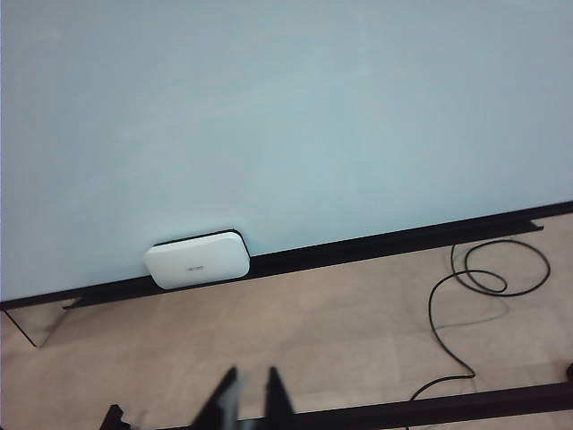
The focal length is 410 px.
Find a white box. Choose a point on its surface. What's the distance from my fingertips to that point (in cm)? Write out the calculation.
Where the fingertips would meet: pixel (253, 372), depth ~ 9.6 cm
White box: pixel (198, 258), depth ~ 50.3 cm
Forward = object depth - fingertip depth = 50.3 - 9.6 = 40.7 cm
Right of the fingertips ~ -10.6 cm
Down from the fingertips ~ 1.8 cm
Straight-line distance = sqrt(forward**2 + right**2 + down**2) = sqrt(40.7**2 + (-10.6)**2 + 1.8**2) = 42.1 cm
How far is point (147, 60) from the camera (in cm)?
40.9
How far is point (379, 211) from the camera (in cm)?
47.8
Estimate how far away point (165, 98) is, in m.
0.428
